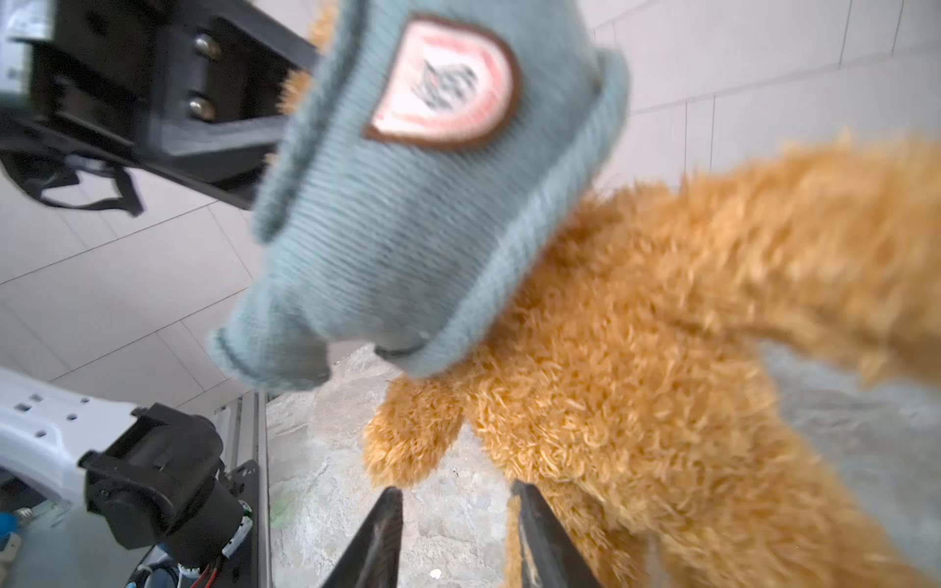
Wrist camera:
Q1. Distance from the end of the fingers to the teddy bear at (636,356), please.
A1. 6.7 cm

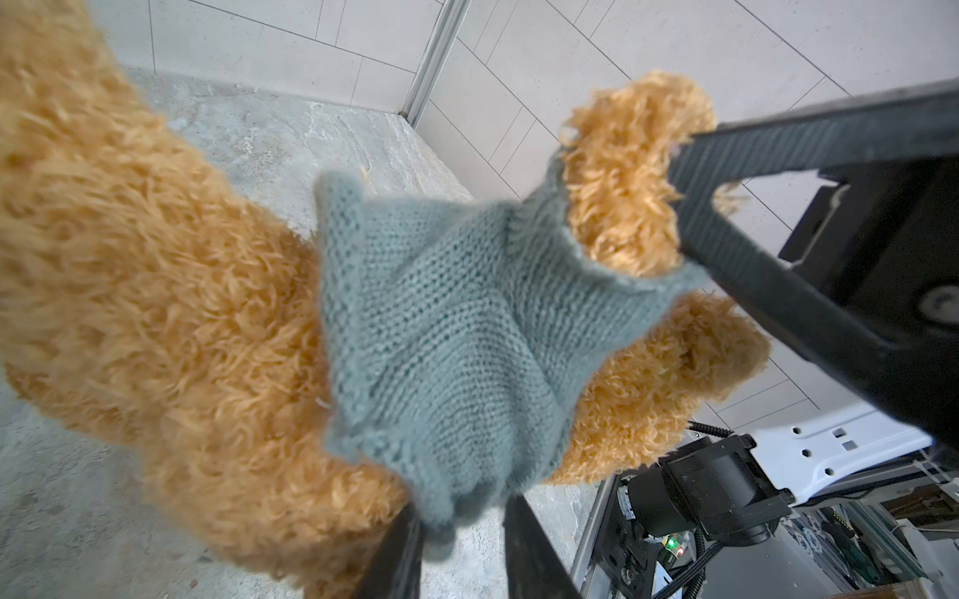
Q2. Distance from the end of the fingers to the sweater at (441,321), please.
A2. 5.2 cm

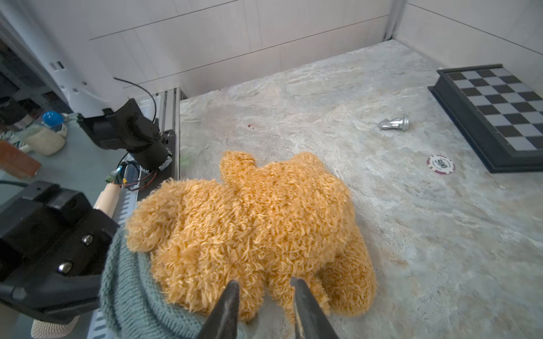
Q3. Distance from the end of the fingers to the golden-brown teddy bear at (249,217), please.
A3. 6.6 cm

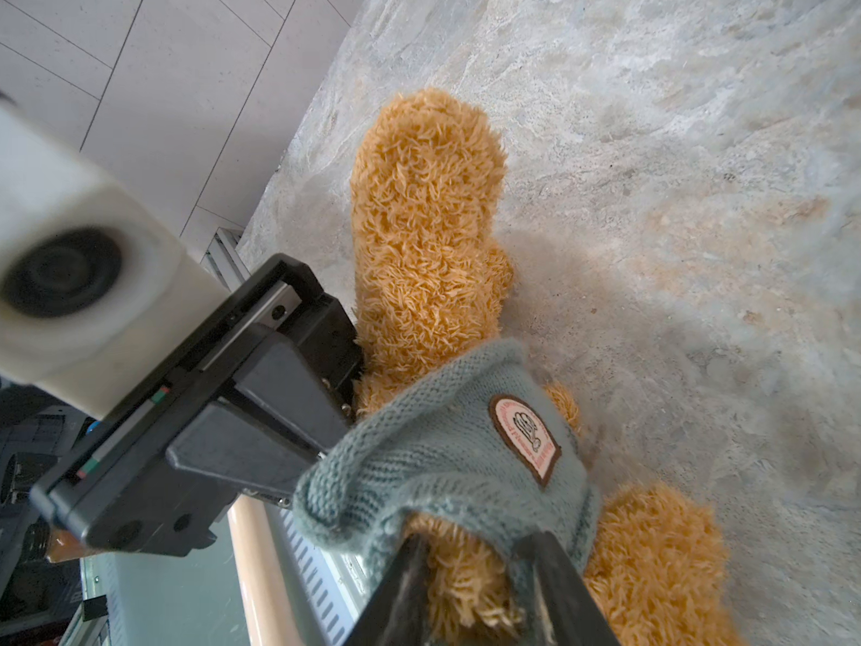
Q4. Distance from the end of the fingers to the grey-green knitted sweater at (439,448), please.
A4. 2.9 cm

